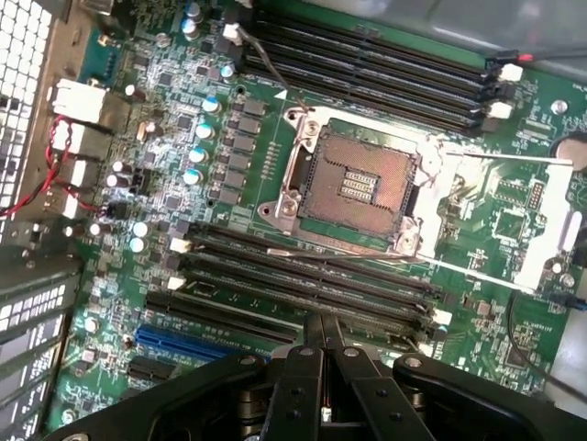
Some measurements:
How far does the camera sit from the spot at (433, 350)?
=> ~8.4 in
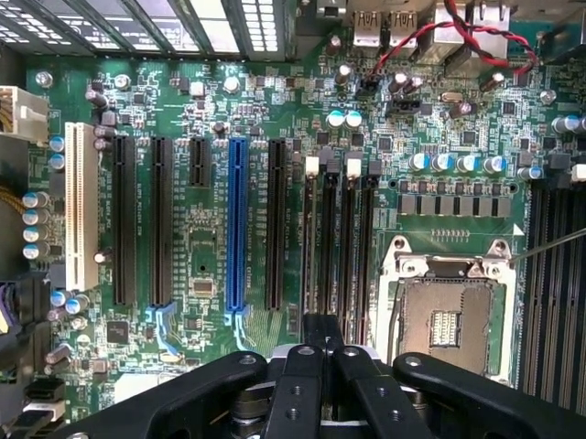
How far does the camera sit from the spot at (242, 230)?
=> ~7.4 in
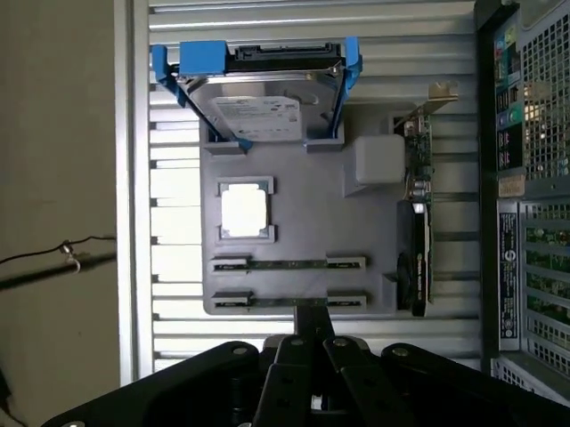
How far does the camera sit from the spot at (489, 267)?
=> ~13.0 in
